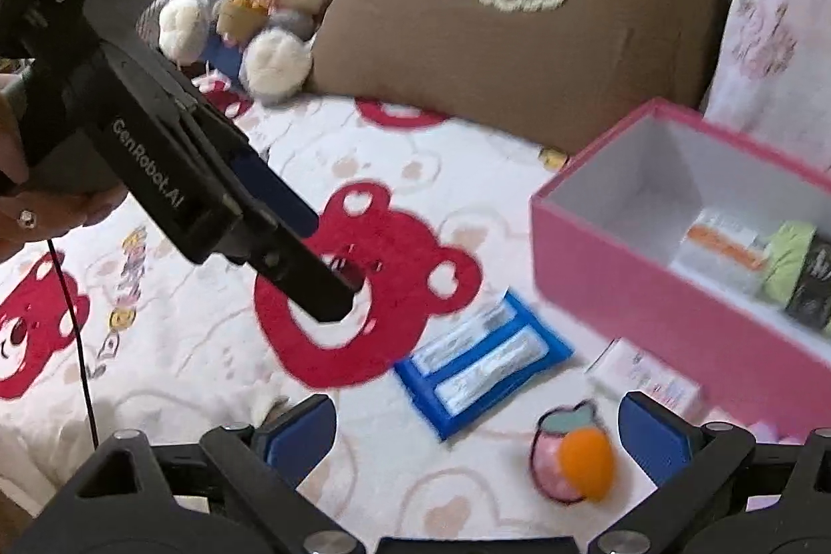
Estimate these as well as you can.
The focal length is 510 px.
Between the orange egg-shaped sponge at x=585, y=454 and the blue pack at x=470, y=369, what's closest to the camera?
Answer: orange egg-shaped sponge
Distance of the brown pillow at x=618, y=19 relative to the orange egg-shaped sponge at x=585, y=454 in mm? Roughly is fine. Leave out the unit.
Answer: 378
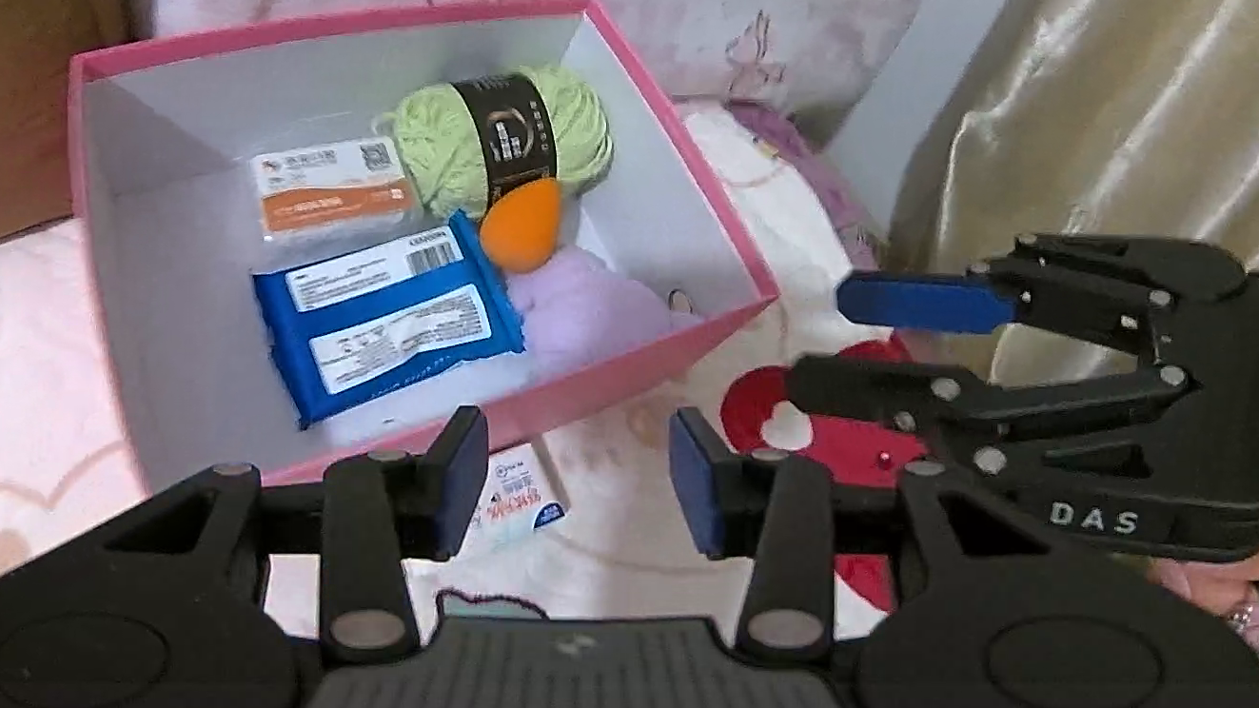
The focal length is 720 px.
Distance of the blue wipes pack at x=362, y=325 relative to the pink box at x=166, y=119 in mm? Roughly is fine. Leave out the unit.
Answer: 146
